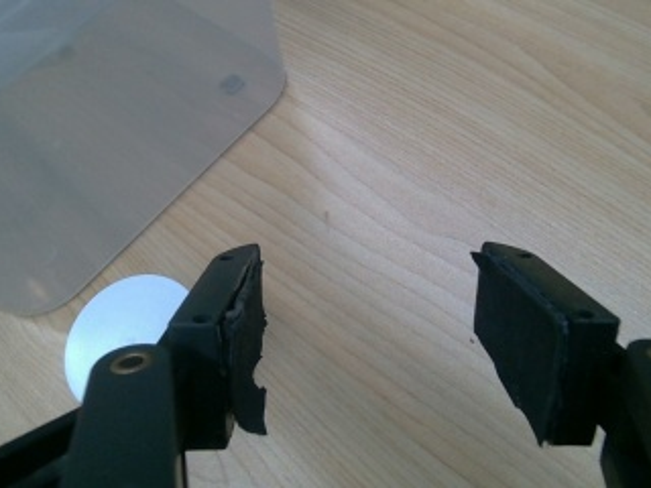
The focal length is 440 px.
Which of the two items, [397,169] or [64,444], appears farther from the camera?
[397,169]

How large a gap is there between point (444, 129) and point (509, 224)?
5.5 cm

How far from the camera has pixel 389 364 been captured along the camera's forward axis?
6.46 inches

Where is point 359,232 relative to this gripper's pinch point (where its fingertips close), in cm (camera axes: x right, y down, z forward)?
(0.4, -1.1, 7.6)

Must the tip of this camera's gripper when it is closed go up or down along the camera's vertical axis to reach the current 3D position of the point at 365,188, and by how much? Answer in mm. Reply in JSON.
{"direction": "up", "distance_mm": 31}

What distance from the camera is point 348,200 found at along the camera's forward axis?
0.639 ft

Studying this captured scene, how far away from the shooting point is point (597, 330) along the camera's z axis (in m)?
0.067

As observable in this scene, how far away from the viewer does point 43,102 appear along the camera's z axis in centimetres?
13.0

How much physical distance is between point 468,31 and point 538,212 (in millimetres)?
109

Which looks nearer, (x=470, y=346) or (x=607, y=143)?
(x=470, y=346)

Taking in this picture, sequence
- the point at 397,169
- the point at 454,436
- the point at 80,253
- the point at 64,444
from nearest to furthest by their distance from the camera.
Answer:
the point at 64,444 < the point at 454,436 < the point at 80,253 < the point at 397,169

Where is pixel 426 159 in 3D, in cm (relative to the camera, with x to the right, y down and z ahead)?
(4.6, -3.8, 19.9)

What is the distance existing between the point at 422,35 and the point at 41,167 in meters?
0.188

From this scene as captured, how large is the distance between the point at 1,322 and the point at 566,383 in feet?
0.699

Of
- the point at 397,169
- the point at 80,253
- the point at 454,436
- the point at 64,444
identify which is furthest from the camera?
the point at 397,169

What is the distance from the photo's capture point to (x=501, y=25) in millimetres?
228

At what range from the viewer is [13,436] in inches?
6.63

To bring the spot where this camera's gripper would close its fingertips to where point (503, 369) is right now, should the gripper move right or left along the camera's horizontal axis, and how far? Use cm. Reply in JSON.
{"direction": "right", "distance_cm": 2.6}

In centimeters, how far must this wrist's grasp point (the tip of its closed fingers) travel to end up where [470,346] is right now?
7.4

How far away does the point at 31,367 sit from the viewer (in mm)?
179

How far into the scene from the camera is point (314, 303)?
0.580 ft

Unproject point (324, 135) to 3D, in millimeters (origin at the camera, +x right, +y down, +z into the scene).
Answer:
(0, -52, 211)

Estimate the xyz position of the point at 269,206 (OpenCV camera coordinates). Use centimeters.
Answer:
(-2.5, -1.7, 19.8)

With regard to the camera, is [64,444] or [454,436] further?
[454,436]

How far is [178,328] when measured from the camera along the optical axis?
0.226ft

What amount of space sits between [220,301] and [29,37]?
9.7cm

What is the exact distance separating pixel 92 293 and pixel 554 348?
18.2 cm
